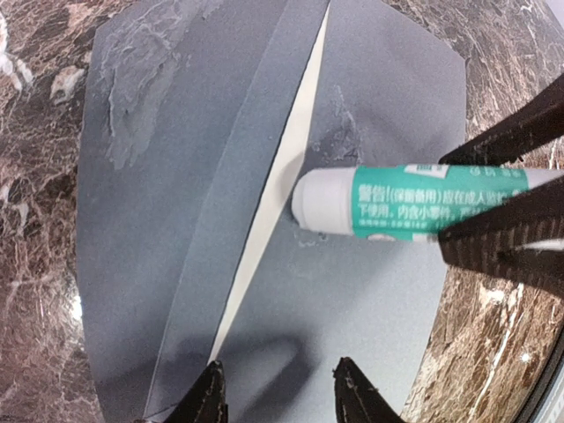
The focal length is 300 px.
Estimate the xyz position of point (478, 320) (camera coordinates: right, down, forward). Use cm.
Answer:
(11.1, 5.9, 13.2)

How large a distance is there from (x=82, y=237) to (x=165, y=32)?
0.276ft

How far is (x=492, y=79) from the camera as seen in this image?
0.518ft

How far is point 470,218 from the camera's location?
0.213 feet

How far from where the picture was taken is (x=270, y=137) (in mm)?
108

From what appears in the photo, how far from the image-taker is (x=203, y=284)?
0.097 m

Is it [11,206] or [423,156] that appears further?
[423,156]

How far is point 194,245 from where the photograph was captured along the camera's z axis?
0.098 meters

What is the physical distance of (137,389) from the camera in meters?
0.087

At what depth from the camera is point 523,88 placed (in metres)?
0.173

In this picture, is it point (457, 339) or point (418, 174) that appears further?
point (457, 339)

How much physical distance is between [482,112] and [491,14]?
13.0 centimetres

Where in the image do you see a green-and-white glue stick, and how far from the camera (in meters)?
[405, 204], 0.076 meters

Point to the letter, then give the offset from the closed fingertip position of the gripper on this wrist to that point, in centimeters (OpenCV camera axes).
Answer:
(284, 167), offset (0.1, -7.0, 1.6)

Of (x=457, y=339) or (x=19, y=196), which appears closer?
(x=19, y=196)

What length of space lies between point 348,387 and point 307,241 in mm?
53

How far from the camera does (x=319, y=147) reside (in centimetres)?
11.3

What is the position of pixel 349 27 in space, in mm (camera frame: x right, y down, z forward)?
(37, -90, 125)

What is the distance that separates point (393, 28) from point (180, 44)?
11.1cm
